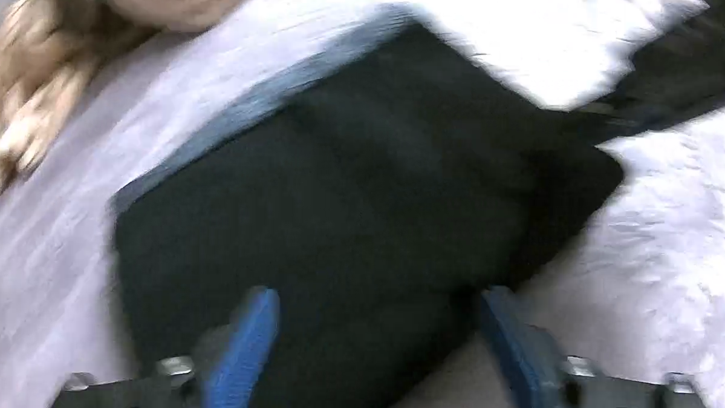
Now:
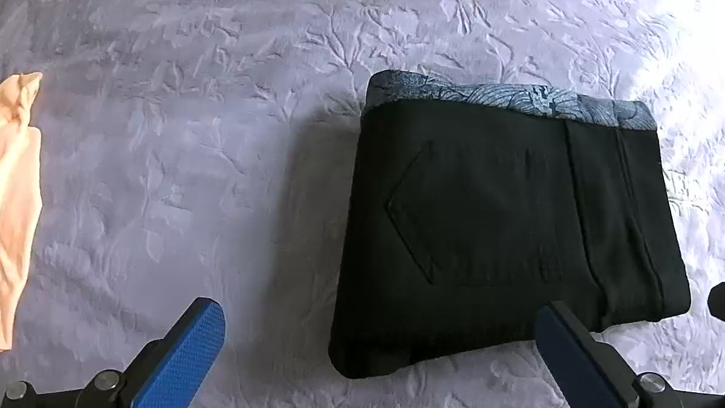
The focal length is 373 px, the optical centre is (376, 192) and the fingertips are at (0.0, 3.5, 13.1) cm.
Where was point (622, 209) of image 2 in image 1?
[429, 135]
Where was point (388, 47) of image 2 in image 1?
[125, 175]
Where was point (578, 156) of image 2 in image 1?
[330, 125]
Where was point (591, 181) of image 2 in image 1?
[360, 141]
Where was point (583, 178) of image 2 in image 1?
[350, 145]
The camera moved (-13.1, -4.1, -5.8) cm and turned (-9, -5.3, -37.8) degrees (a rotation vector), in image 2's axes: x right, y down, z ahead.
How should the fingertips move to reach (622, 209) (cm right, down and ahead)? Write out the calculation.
In image 1: (429, 135)
Lens distortion: too large to triangulate
Depth by eye ≈ 23.7 cm
Right of the camera ≈ 18.5 cm
Down from the camera ≈ 1.3 cm
Offset = (right, down, depth) − fingertips = (18.5, 1.3, 23.7) − (0.0, 3.5, 13.1) = (18.5, -2.2, 10.6) cm
Would the fingertips close on that exact spot? no
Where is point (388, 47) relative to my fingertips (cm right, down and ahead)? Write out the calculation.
In image 1: (125, 175)
Lens distortion: too large to triangulate
Depth by eye ≈ 32.3 cm
Right of the camera ≈ 1.1 cm
Down from the camera ≈ -13.2 cm
Offset = (right, down, depth) − fingertips = (1.1, -13.2, 32.3) − (0.0, 3.5, 13.1) = (1.1, -16.7, 19.2) cm
Would the fingertips close on that exact spot? no
